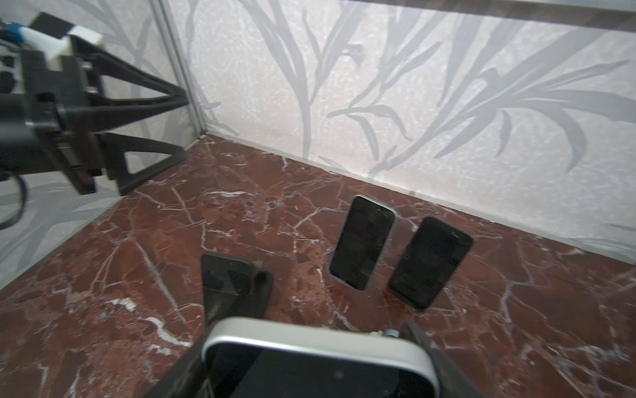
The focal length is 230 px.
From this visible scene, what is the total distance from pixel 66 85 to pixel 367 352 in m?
0.23

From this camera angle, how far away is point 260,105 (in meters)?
0.65

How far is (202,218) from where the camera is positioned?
51.0 cm

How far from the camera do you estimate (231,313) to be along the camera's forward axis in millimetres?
310

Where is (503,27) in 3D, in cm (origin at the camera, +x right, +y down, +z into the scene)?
(30.2, -26.1, 38.6)

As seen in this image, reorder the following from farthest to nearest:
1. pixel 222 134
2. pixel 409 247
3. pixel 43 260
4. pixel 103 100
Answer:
pixel 222 134 → pixel 43 260 → pixel 409 247 → pixel 103 100

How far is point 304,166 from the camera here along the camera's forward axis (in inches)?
25.54

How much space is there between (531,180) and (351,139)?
40.2 centimetres

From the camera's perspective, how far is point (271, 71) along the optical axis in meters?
0.58

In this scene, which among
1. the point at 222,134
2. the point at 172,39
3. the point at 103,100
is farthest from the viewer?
the point at 222,134

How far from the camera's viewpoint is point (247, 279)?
28.9cm

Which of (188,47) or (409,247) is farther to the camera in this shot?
(188,47)

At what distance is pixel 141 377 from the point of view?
1.037 feet

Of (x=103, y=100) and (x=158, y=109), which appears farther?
(x=158, y=109)

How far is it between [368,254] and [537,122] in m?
0.41

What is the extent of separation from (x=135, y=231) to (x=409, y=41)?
0.66 meters

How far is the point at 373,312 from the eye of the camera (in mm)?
395

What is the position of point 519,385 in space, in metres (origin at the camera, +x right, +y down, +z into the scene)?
(0.294, 0.254, 0.340)

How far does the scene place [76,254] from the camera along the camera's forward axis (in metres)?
0.43

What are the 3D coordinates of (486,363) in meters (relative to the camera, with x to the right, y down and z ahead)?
(0.259, 0.236, 0.356)

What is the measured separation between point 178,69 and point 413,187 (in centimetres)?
73.3

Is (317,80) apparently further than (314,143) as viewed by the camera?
No

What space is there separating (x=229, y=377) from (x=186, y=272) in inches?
16.84
